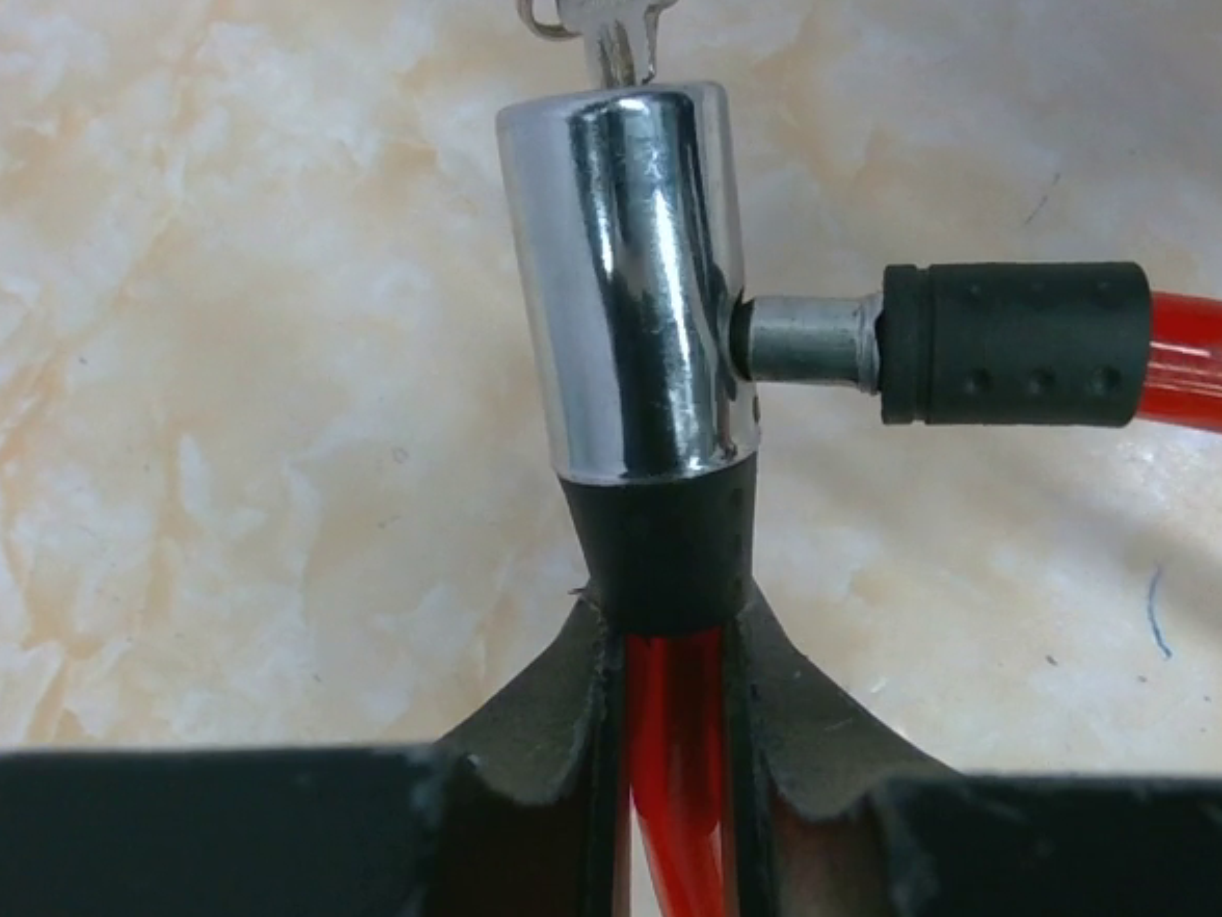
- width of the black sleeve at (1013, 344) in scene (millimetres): 16
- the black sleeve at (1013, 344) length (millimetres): 26
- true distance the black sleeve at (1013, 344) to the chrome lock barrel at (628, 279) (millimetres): 39
